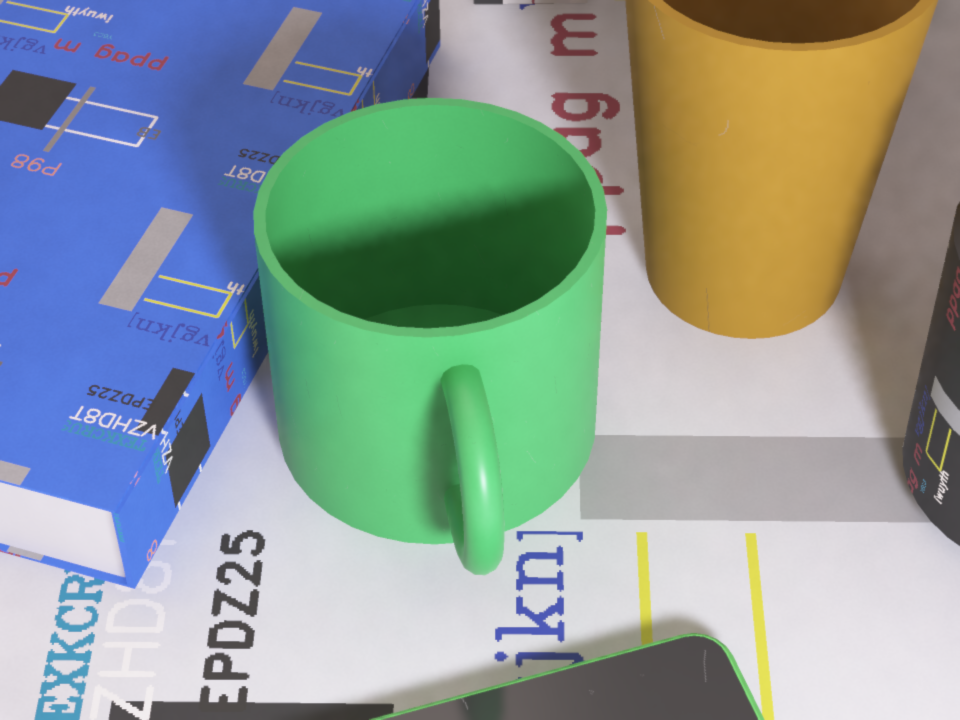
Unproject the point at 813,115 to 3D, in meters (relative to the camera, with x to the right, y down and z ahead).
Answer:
(0.085, -0.062, 0.506)

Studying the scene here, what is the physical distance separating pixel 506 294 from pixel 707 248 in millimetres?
61

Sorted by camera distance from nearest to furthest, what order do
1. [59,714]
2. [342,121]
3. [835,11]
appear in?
[59,714] < [342,121] < [835,11]

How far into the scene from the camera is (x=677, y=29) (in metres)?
0.498

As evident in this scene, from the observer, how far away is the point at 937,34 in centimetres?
67.7

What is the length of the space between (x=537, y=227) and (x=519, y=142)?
0.028 m

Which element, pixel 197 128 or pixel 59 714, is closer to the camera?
pixel 59 714

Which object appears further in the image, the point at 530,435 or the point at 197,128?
the point at 197,128

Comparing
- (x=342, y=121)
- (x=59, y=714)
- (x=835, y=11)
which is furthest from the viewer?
(x=835, y=11)

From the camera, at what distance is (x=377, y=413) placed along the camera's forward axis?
49.3 cm

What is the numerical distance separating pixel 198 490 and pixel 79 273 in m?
0.070

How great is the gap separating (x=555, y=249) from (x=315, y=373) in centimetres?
8.7

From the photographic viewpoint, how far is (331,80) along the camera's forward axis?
612 millimetres

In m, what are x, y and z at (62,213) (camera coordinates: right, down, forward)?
(-0.120, -0.042, 0.571)

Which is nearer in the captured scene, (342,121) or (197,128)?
(342,121)

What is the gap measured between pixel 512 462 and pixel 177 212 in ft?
0.432

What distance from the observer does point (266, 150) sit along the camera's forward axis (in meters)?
0.589

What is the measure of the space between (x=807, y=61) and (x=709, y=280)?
90 millimetres

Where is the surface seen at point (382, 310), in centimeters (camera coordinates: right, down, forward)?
(-2.8, -1.4, 58.1)

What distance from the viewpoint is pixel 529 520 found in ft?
1.750

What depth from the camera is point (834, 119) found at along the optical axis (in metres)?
0.509

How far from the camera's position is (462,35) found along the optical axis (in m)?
0.679

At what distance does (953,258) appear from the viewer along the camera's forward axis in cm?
47.9
